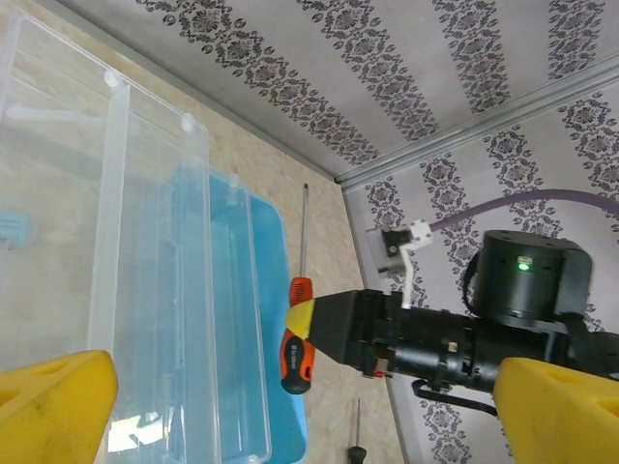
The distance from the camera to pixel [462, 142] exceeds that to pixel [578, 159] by 11 cm.
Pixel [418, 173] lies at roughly 83 cm from the camera.
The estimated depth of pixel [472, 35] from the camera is 55 cm.
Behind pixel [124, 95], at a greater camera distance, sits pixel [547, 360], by 4 cm.
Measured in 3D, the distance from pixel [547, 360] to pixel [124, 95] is 33 cm.
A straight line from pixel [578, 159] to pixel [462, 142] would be 21 cm long.
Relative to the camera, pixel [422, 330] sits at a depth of 29 cm.
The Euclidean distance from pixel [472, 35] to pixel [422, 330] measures 47 cm.
